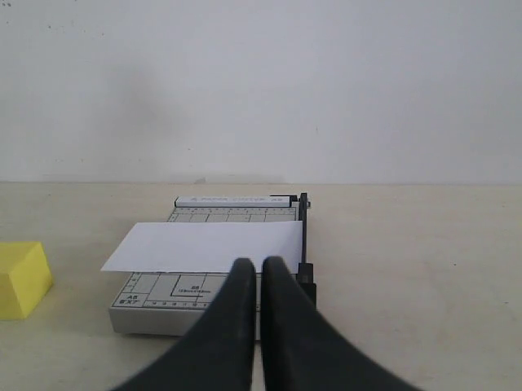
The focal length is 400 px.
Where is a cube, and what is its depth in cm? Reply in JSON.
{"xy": [26, 278], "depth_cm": 43.2}
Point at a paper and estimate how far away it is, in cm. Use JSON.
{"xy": [189, 248], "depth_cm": 47.2}
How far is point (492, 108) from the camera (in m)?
0.61
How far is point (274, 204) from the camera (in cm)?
55.5
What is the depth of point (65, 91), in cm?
68.1
